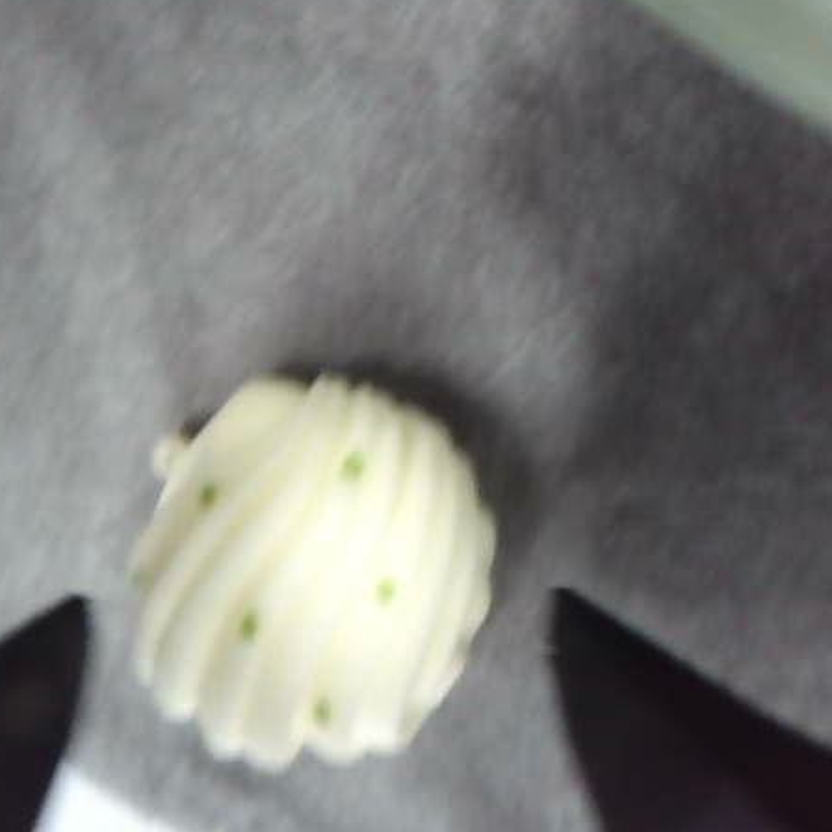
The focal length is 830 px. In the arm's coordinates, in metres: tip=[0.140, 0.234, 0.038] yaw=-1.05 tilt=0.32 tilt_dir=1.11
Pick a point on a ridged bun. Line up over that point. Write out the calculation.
Ridged bun: at (312, 572)
Spot straight below the gripper: (324, 619)
Offset right in the picture ≈ 0.000 m
Offset up in the picture ≈ 0.010 m
Picture right, in the arm's axes = (cos(yaw), sin(yaw)) = (cos(-1.05), sin(-1.05)) = (0.498, -0.867)
Picture up, in the arm's axes = (-sin(yaw), cos(yaw)) = (0.867, 0.498)
Move = offset right · picture right + offset up · picture up = 0.000 · (0.498, -0.867) + 0.010 · (0.867, 0.498) = (0.009, 0.005) m
Target = tip + move = (0.140, 0.234) + (0.009, 0.005) = (0.149, 0.239) m
Distance to move = √(0.009² + 0.005²) = 0.010 m
Lined up before the move (within 0.02 m)? 0.010 < 0.02, so yes
